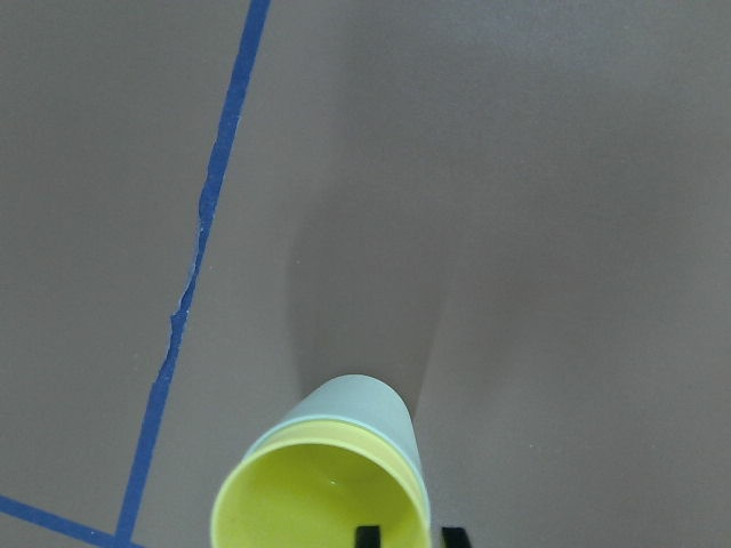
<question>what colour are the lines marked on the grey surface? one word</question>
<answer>Blue</answer>
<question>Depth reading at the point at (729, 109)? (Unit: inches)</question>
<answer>10 in</answer>
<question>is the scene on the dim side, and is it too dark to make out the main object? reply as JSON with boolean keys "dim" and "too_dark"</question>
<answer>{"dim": true, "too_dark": false}</answer>
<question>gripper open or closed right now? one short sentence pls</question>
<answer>The gripper is open, with a gap between its two dark fingertips.</answer>
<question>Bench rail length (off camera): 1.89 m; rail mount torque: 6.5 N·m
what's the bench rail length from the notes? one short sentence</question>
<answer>The bench rail is 1.89 m long.</answer>
